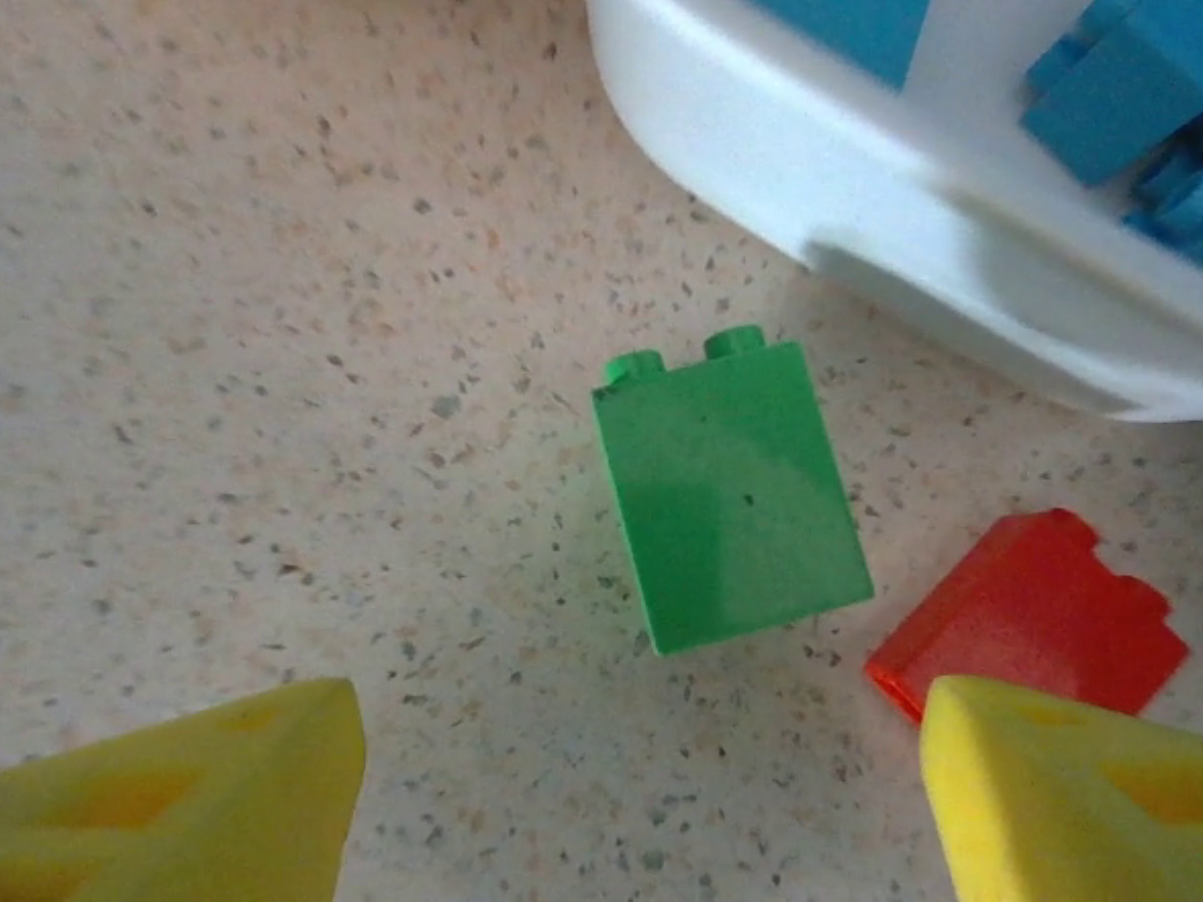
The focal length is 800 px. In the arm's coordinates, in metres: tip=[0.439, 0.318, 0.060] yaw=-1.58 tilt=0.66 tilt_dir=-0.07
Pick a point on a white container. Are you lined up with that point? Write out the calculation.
White container: at (913, 196)
Where the gripper would land if lowered straight down: (626, 674)
Gap right in the image ≈ 0.031 m
Gap up in the image ≈ 0.058 m
Image right, in the arm's axes = (cos(yaw), sin(yaw)) = (cos(-1.58), sin(-1.58)) = (-0.009, -1.000)
Image up, in the arm's axes = (-sin(yaw), cos(yaw)) = (1.000, -0.009)
Move = gap right · image right + gap up · image up = 0.031 · (-0.009, -1.000) + 0.058 · (1.000, -0.009) = (0.058, -0.032) m
New position = tip + move = (0.439, 0.318) + (0.058, -0.032) = (0.497, 0.286) m
Length of the move = √(0.058² + (-0.032)²) = 0.066 m
Lined up (within 0.02 m)? 0.066 ≥ 0.02, so no
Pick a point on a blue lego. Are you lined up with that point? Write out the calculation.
Blue lego: at (1171, 35)
Where the gripper would land if lowered straight down: (626, 674)
Gap right in the image ≈ 0.082 m
Gap up in the image ≈ 0.097 m
Image right, in the arm's axes = (cos(yaw), sin(yaw)) = (cos(-1.58), sin(-1.58)) = (-0.009, -1.000)
Image up, in the arm's axes = (-sin(yaw), cos(yaw)) = (1.000, -0.009)
Move = gap right · image right + gap up · image up = 0.082 · (-0.009, -1.000) + 0.097 · (1.000, -0.009) = (0.096, -0.083) m
New position = tip + move = (0.439, 0.318) + (0.096, -0.083) = (0.535, 0.235) m
Length of the move = √(0.096² + (-0.083)²) = 0.127 m
Lined up (within 0.02 m)? 0.127 ≥ 0.02, so no
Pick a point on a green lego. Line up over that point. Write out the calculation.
Green lego: at (736, 515)
Where the gripper would land if lowered straight down: (626, 674)
Gap right in the image ≈ 0.014 m
Gap up in the image ≈ 0.024 m
Image right, in the arm's axes = (cos(yaw), sin(yaw)) = (cos(-1.58), sin(-1.58)) = (-0.009, -1.000)
Image up, in the arm's axes = (-sin(yaw), cos(yaw)) = (1.000, -0.009)
Move = gap right · image right + gap up · image up = 0.014 · (-0.009, -1.000) + 0.024 · (1.000, -0.009) = (0.024, -0.014) m
New position = tip + move = (0.439, 0.318) + (0.024, -0.014) = (0.463, 0.304) m
Length of the move = √(0.024² + (-0.014)²) = 0.028 m
Lined up to begin with (within 0.02 m)? 0.028 ≥ 0.02, so no
